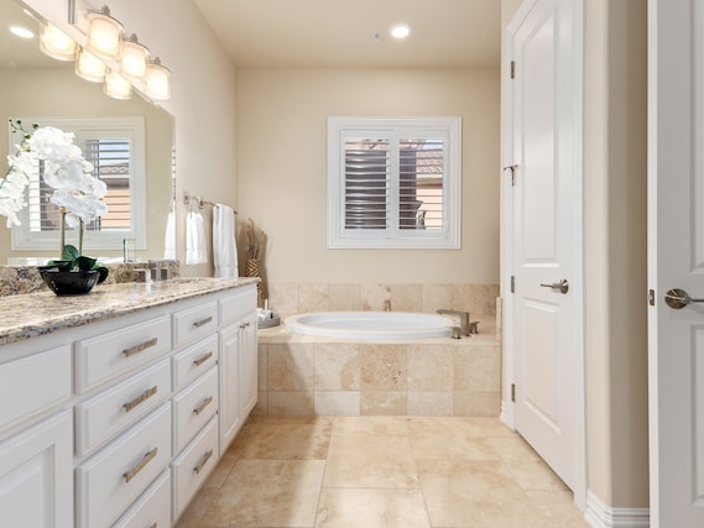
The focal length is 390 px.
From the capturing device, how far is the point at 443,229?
3558 mm

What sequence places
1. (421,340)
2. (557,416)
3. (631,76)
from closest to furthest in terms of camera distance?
1. (631,76)
2. (557,416)
3. (421,340)

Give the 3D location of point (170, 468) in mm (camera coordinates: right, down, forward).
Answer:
(-617, 694, 1337)

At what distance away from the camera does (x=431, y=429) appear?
2.34 meters

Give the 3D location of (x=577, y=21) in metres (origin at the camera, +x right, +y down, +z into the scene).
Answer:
(0.93, -1.00, 1.59)

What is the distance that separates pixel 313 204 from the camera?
3.60 metres

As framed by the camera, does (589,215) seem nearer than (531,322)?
Yes

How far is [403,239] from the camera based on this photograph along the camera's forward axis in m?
3.55

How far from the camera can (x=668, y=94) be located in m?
1.26

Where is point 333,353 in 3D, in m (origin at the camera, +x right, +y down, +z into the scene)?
(-0.12, 0.58, 2.54)

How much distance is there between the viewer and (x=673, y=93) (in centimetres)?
126

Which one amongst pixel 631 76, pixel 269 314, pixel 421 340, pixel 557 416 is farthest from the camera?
pixel 269 314

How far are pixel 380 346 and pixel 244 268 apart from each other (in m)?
1.62

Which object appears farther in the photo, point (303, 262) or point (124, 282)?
point (303, 262)

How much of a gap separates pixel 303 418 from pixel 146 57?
224cm

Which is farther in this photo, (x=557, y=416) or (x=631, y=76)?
(x=557, y=416)

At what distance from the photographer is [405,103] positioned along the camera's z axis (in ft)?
11.6

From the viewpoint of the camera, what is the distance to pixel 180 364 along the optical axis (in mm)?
1397

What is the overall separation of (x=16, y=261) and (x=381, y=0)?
8.38 ft

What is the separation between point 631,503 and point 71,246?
7.53 ft

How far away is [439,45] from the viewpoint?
3.15 m

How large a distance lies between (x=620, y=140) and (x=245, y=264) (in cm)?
292

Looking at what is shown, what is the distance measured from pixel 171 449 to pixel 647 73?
6.99 ft
